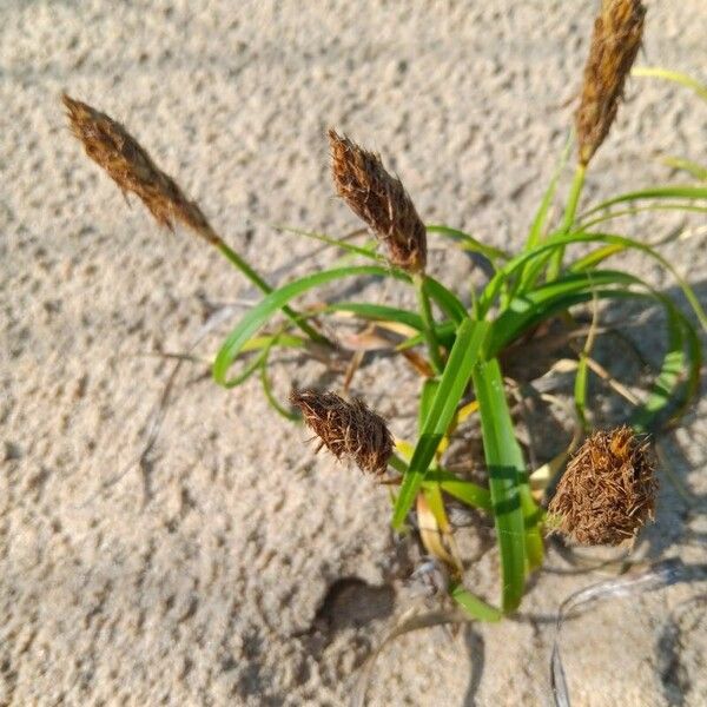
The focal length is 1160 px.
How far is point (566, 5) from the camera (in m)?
0.322
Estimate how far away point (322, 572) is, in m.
0.251
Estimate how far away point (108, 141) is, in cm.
21.5
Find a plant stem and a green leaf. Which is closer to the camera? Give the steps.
Plant stem: at (268, 290), depth: about 25.7 cm
Green leaf: at (507, 486), depth: about 23.1 cm
Compare the depths: 23.1 < 25.7
Closer: green leaf
